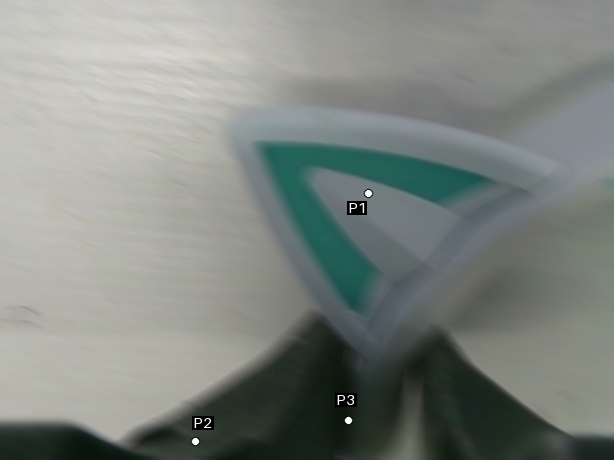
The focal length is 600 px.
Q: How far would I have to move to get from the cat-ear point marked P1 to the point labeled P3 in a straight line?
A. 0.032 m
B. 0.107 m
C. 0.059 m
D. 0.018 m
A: C
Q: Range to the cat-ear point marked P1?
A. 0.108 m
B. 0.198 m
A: A
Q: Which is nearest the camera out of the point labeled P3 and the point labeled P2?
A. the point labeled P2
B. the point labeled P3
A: A
